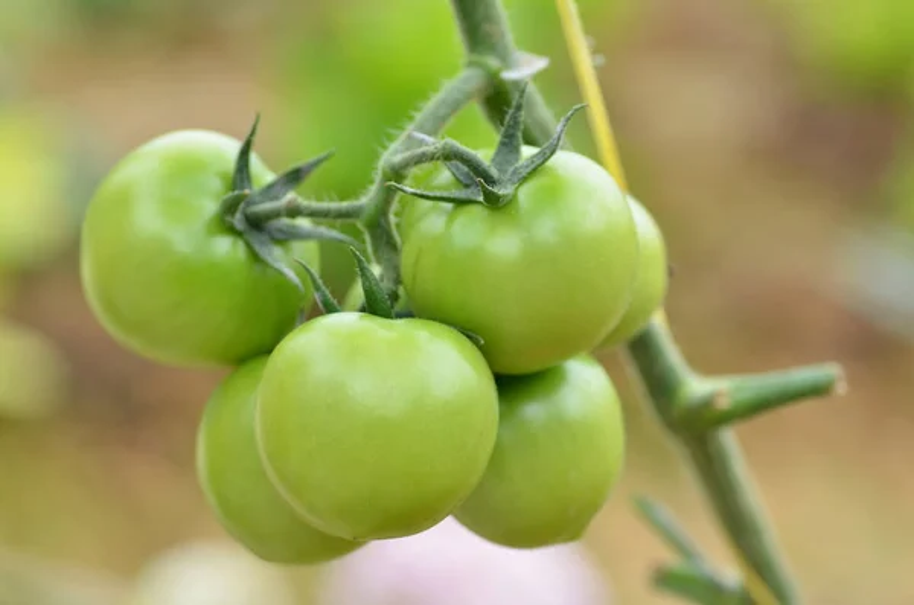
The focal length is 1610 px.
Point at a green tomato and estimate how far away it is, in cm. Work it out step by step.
Pixel: (377, 422)
Edges: (258, 422), (495, 422)
Size in pixels = 495 − 258 = 237 px
True size ≈ 5.9 cm
Depth = focal length × true size / size in pixels = 1610 × 5.9 / 237 = 40.1 cm
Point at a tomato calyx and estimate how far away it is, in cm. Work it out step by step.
Pixel: (489, 172)
Edges: (402, 192), (584, 105)
Size in pixels = √((584 − 402)² + (192 − 105)²) = 202 px
True size ≈ 5.1 cm
Depth = focal length × true size / size in pixels = 1610 × 5.1 / 202 = 40.6 cm
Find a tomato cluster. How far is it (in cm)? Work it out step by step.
Pixel: (373, 368)
Edges: (86, 290), (607, 377)
Size in pixels = √((607 − 86)² + (377 − 290)²) = 528 px
True size ≈ 13.7 cm
Depth = focal length × true size / size in pixels = 1610 × 13.7 / 528 = 41.8 cm
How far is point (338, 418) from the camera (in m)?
0.394
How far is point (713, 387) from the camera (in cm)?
51.2
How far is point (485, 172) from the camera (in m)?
0.404
